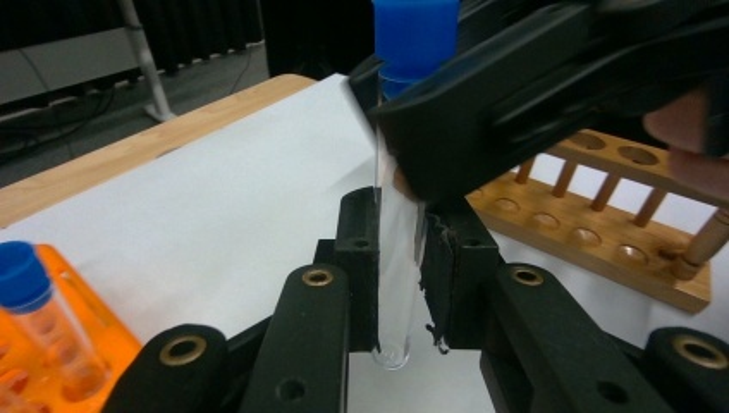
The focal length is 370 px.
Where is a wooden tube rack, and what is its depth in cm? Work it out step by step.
Pixel: (652, 257)
Edge pixels: (582, 265), (633, 143)
Apparent size = √((633 - 582)² + (265 - 143)²) = 132 px
Physical size ≈ 8.9 cm
Distance = focal length × physical size / apparent size = 370 × 8.9 / 132 = 24.9 cm
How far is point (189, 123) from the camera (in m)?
0.456
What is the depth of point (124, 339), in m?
0.168
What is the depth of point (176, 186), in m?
0.328
